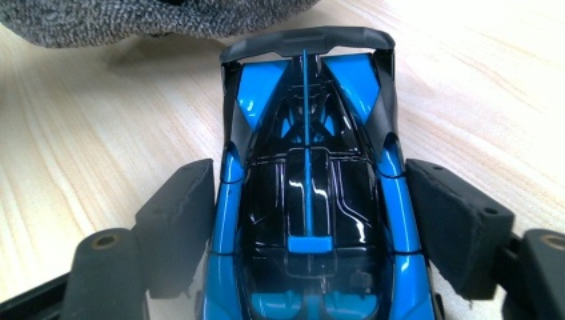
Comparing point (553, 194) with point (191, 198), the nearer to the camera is point (191, 198).
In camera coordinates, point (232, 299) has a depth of 70 millimetres.
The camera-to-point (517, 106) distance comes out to 123 millimetres.
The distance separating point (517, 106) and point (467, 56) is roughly 34 millimetres.
